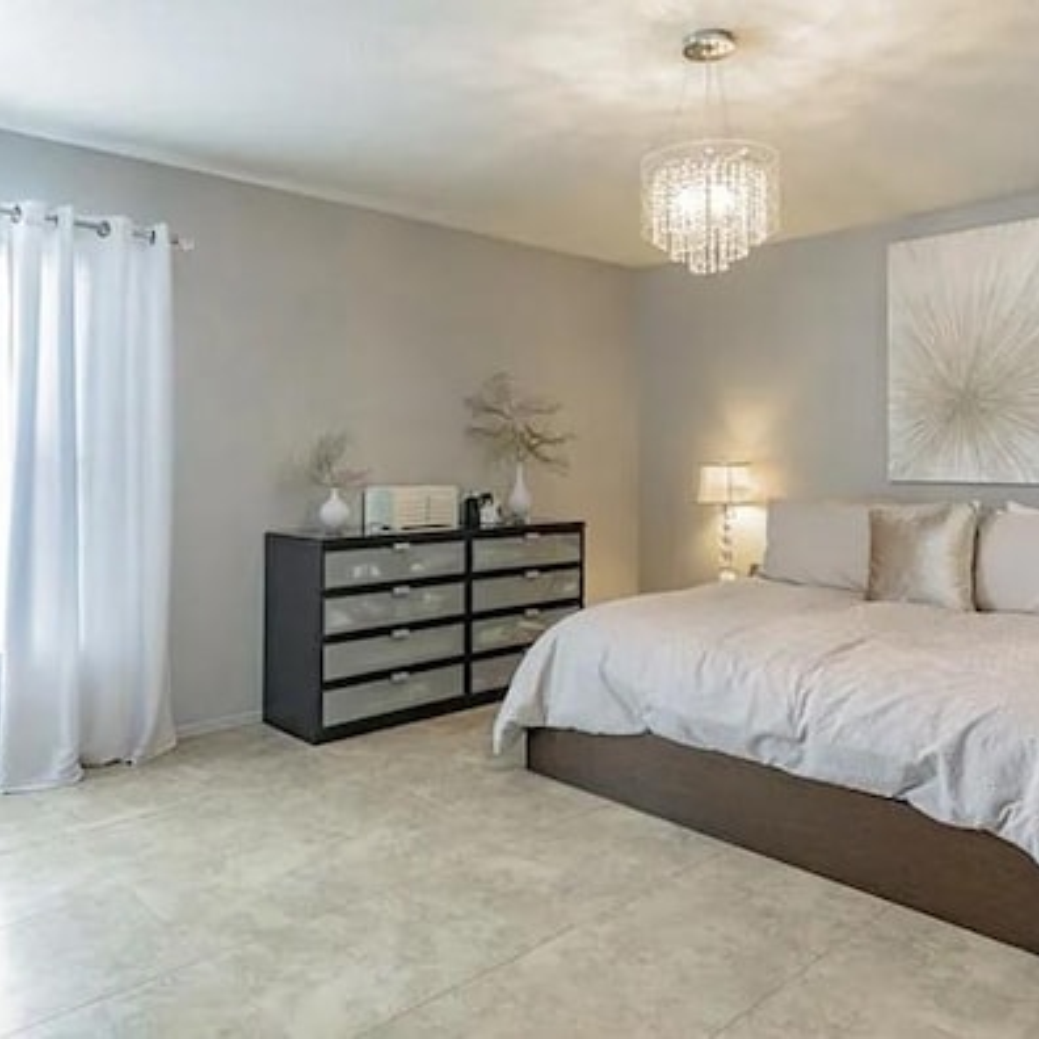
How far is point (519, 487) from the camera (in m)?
4.965
